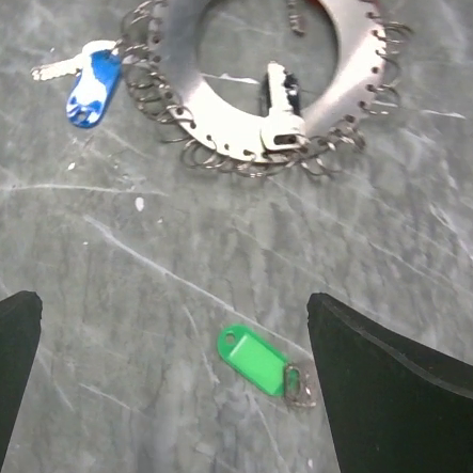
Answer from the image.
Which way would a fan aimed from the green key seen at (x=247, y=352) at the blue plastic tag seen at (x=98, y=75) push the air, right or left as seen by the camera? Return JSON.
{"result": "left"}
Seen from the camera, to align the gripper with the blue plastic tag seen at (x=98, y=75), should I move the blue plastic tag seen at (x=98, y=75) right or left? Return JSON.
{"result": "right"}
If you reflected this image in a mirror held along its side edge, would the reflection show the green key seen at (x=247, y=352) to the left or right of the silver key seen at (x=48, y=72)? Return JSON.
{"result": "left"}
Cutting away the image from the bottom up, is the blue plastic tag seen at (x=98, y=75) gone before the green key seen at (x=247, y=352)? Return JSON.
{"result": "no"}
